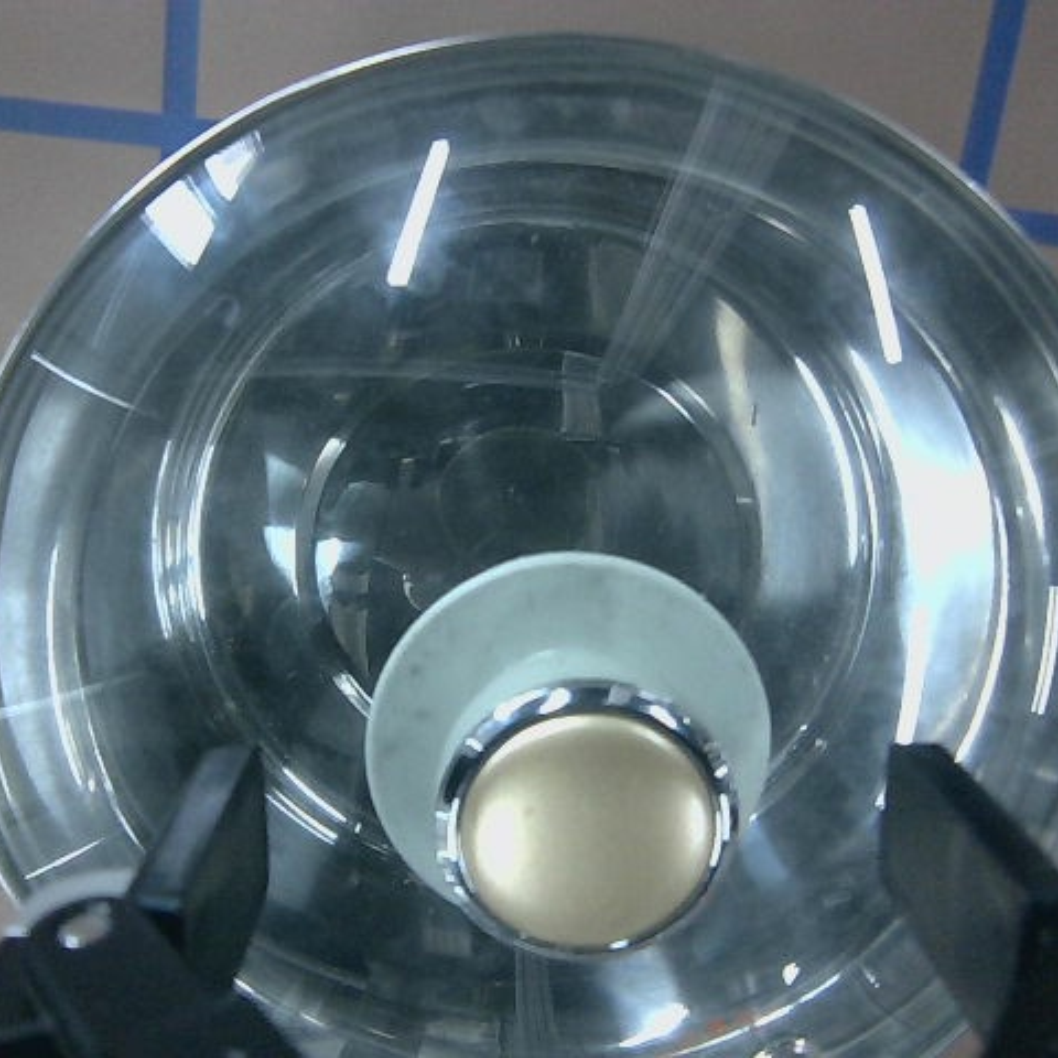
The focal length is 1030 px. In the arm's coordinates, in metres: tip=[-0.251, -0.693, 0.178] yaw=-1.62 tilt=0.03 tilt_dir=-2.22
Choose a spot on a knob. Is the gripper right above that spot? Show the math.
Knob: pixel (591, 821)
Going straight down, the gripper lands at: (570, 775)
Gap right in the image ≈ 0.002 m
Gap up in the image ≈ 0.000 m
Image right, in the arm's axes = (cos(yaw), sin(yaw)) = (cos(-1.62), sin(-1.62)) = (-0.049, -0.999)
Image up, in the arm's axes = (-sin(yaw), cos(yaw)) = (0.999, -0.049)
Move = gap right × image right + gap up × image up = 0.002 × (-0.049, -0.999) + 0.000 × (0.999, -0.049) = (0.000, -0.002) m
New position = tip + move = (-0.251, -0.693) + (0.000, -0.002) = (-0.251, -0.695) m
Length of the move = √(0.000² + (-0.002)²) = 0.002 m
Lined up (within 0.02 m)? 0.002 < 0.02, so yes
